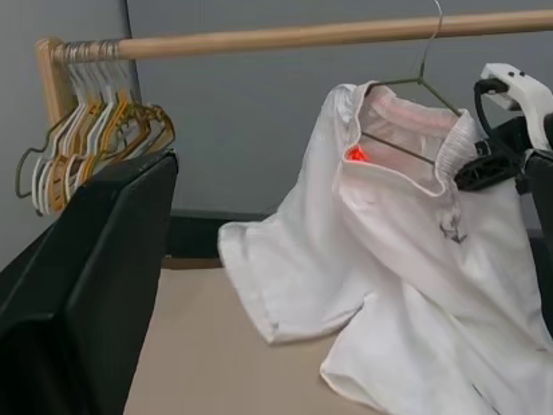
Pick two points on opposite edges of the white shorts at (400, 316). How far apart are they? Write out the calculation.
Real span ≈ 24.8 cm
Edges: (339, 393), (512, 178)
Span in the image = √((512 − 339)² + (393 − 178)²) = 276 px
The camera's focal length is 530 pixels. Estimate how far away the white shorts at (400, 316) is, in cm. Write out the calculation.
Distance = focal length × real span / span in the image = 530 × 24.8 / 276 = 47.6 cm
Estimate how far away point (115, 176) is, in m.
0.083
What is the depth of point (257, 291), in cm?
58.5
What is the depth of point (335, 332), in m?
0.543
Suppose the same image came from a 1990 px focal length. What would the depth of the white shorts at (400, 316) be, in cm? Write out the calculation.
Distance = focal length × real span / span in the image = 1990 × 24.8 / 276 = 178.8 cm
